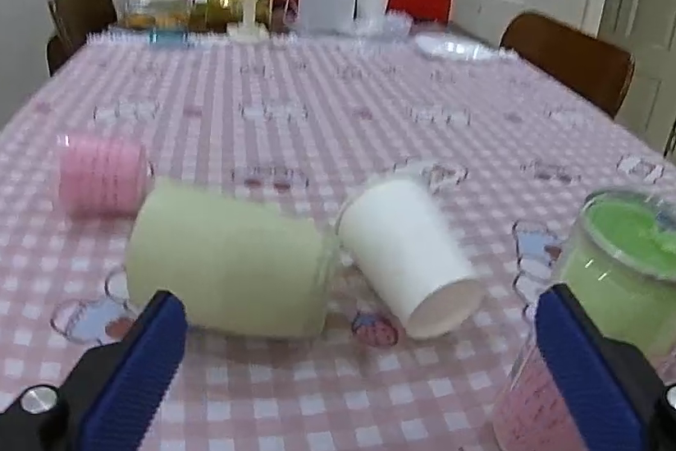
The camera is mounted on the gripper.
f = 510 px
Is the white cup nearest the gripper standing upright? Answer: No, it is lying on its side.
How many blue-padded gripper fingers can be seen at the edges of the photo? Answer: Two
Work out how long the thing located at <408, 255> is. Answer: 10.5 centimetres
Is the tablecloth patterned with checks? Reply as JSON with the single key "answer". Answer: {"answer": "yes"}
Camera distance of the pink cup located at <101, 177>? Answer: 33.7 centimetres
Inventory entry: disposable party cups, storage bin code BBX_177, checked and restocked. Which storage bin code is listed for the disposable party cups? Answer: BBX_177
